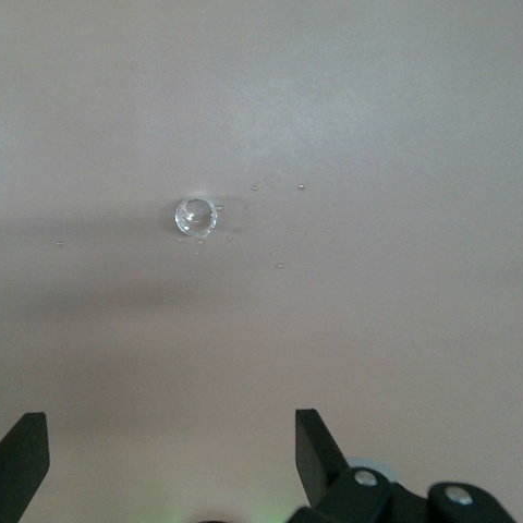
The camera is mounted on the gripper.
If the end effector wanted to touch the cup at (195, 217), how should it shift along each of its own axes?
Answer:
Right by 8 mm, up by 74 mm, forward by 432 mm
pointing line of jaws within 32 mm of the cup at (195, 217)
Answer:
No
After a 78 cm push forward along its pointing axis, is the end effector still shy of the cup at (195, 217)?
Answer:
No
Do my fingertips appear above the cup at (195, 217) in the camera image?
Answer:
No
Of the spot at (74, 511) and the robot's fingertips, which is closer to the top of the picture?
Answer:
The robot's fingertips
